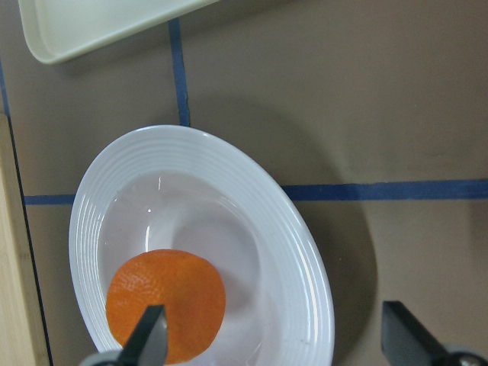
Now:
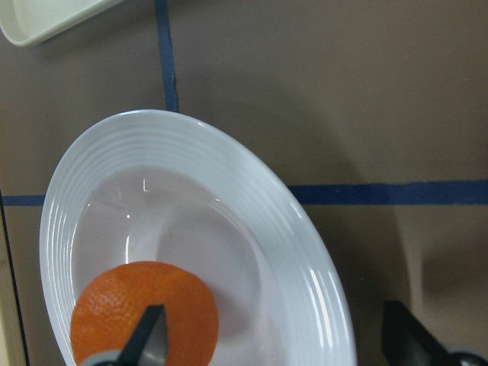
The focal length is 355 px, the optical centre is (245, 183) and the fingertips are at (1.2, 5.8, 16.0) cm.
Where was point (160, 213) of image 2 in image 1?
[175, 209]
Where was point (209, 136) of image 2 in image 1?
[219, 148]
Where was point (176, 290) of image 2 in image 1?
[192, 271]
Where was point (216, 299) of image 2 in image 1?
[224, 278]
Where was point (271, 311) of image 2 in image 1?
[268, 288]
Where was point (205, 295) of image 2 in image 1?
[215, 275]
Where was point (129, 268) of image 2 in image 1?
[152, 254]
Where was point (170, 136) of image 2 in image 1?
[185, 147]
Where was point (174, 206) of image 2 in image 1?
[187, 202]
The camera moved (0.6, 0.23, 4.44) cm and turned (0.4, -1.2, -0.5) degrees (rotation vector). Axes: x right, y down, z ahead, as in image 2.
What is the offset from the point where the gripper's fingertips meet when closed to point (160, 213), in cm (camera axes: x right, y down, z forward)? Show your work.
Same point in image 1: (175, 209)
Lens distortion: small
Without the rotation = (175, 209) rotated by (-0.4, 1.2, 0.5) degrees = (182, 211)
Disparity in x = 182 - 160 = 22 px
Pixels from centre = 182 - 245 = -63 px
Depth = (focal length * move right - pixels from centre * move ahead) / disparity = (355 * 0.6 - (-63) * 4.44) / 22 = (213 - (-279.72)) / 22 = 492.72 / 22 = 22.4 cm
Right of the camera = (x - centre x) * depth / focal length = (160 - 245) * 22.4 / 355 = -5.4 cm
Down from the camera = (y - centre y) * depth / focal length = (213 - 183) * 22.4 / 355 = 1.9 cm
From the fingertips = (right, down, depth) - fingertips = (-5.4, 1.9, 22.4) - (1.2, 5.8, 16.0) = (-6.6, -3.9, 6.4) cm
If I closed now, would that point be between the fingertips? no
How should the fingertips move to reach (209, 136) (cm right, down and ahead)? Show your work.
Same point in image 1: (219, 148)
Lens distortion: small
Without the rotation = (219, 148) rotated by (-0.4, 1.2, 0.5) degrees = (227, 150)
Disparity in x = 227 - 209 = 18 px
Pixels from centre = 227 - 245 = -18 px
Depth = (focal length * move right - pixels from centre * move ahead) / disparity = (355 * 0.6 - (-18) * 4.44) / 18 = (213 - (-79.92)) / 18 = 292.92 / 18 = 16.3 cm
Right of the camera = (x - centre x) * depth / focal length = (209 - 245) * 16.3 / 355 = -1.7 cm
Down from the camera = (y - centre y) * depth / focal length = (136 - 183) * 16.3 / 355 = -2.2 cm
From the fingertips = (right, down, depth) - fingertips = (-1.7, -2.2, 16.3) - (1.2, 5.8, 16.0) = (-2.9, -8.0, 0.3) cm
If I closed now, would that point be between the fingertips? no
